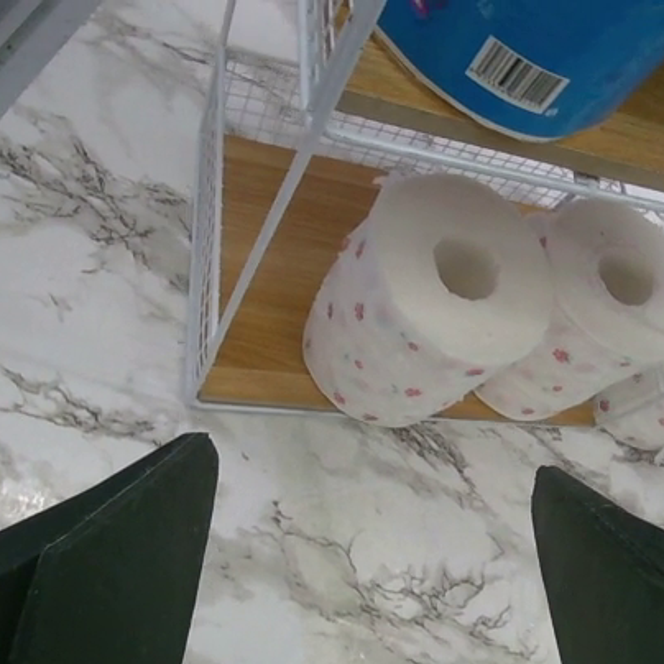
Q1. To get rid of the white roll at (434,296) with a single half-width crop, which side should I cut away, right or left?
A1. right

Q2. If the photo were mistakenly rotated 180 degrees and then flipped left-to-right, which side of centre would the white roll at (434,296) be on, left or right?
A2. right

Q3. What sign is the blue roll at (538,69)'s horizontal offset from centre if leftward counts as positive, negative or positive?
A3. negative

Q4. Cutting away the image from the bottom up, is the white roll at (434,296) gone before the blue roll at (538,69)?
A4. yes

